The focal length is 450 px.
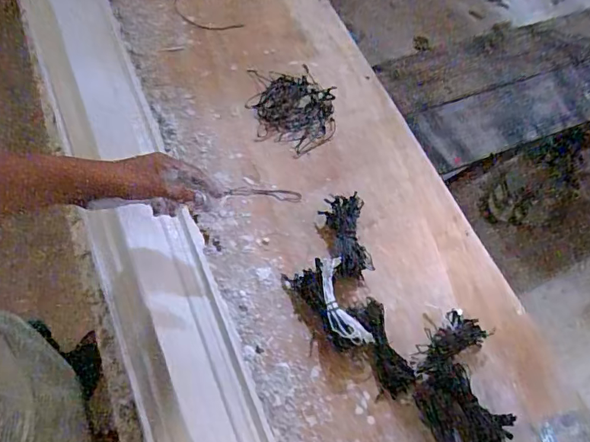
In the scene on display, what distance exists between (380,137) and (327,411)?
445 mm

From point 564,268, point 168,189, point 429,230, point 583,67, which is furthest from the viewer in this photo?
point 564,268

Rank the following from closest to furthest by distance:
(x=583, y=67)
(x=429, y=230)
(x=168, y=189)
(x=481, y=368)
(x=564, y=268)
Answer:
(x=168, y=189)
(x=481, y=368)
(x=429, y=230)
(x=583, y=67)
(x=564, y=268)

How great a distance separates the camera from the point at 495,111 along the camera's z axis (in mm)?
1265

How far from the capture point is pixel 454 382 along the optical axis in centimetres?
61.0

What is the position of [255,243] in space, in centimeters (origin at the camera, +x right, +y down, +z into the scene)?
(-6.3, 3.5, 70.6)

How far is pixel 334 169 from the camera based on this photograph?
764 mm

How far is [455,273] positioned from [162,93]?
1.953 feet

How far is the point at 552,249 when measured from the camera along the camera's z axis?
5.745ft

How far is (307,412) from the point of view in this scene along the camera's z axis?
0.603m

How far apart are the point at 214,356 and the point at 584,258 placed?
1.574 meters

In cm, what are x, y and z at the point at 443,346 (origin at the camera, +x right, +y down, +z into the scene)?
(20.0, 17.0, 61.9)

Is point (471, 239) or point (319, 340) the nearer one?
point (319, 340)

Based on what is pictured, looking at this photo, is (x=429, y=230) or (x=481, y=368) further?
(x=429, y=230)

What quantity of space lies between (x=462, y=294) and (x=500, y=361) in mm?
105

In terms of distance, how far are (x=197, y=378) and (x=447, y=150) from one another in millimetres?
883

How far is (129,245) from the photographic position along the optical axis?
61.3cm

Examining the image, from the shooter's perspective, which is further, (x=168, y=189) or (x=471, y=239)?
(x=471, y=239)

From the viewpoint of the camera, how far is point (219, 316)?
23.26 inches

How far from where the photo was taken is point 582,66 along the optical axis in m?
1.442

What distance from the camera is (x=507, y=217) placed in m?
1.784

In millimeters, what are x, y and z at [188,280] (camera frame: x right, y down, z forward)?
(-145, 81, 608)

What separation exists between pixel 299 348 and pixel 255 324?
0.070m
